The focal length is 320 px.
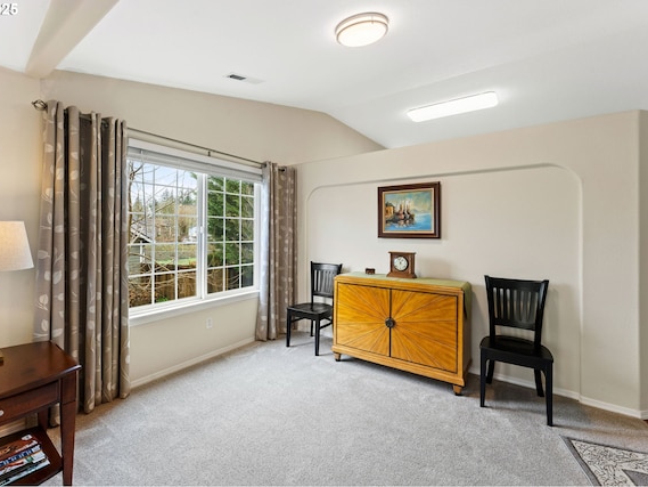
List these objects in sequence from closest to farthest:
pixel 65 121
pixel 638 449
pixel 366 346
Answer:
pixel 638 449, pixel 65 121, pixel 366 346

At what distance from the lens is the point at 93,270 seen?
2.31m

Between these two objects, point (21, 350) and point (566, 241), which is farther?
point (566, 241)

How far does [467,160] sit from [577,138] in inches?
31.5

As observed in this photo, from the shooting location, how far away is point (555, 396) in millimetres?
2524

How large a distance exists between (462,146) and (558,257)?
1.23 meters

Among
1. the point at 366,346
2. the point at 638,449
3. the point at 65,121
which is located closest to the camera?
the point at 638,449

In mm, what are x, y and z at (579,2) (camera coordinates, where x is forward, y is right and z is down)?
(1981, 1620, -1525)

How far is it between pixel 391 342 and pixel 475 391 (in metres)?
0.77

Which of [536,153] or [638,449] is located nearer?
[638,449]

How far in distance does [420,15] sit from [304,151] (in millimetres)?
2516

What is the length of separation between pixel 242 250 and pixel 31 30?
2491mm

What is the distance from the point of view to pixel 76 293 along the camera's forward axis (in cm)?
225

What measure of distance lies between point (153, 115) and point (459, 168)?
9.19 feet

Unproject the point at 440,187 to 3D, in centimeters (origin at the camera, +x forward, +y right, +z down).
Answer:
(305, 113, -54)

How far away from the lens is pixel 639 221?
2.23 m

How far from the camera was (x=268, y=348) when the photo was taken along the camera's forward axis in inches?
140

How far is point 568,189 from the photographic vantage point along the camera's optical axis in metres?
2.49

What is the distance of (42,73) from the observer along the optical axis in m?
2.15

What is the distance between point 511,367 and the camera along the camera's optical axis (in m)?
2.75

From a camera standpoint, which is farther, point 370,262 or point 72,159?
point 370,262

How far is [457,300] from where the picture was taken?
2.58 metres

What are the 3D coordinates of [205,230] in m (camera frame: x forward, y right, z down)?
(3.36, -1.24, -0.13)
